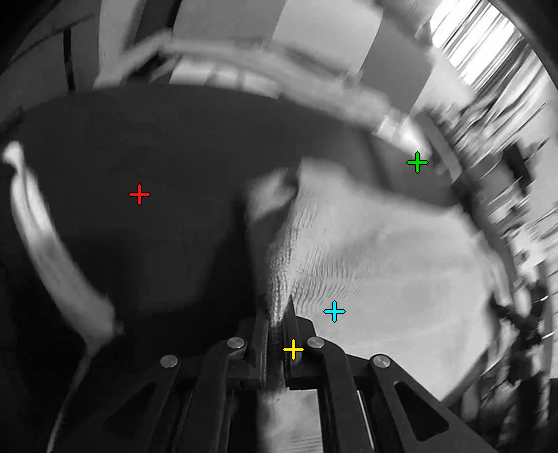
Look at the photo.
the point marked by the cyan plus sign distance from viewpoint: 13.7 centimeters
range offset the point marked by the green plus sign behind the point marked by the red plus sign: 21.3 centimeters
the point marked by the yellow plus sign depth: 7.5 centimeters
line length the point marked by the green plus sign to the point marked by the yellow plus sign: 48.1 centimeters
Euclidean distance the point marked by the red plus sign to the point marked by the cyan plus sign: 18.6 centimeters
